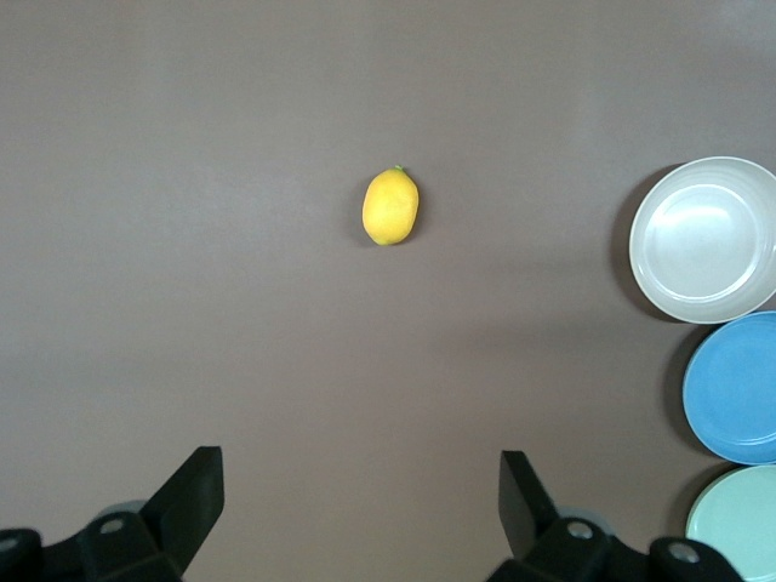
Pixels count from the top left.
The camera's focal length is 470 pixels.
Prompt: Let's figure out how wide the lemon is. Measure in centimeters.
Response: ~6.0 cm

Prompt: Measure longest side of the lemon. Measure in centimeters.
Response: ~8.4 cm

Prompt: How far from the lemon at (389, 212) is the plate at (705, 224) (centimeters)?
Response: ~38.3 cm

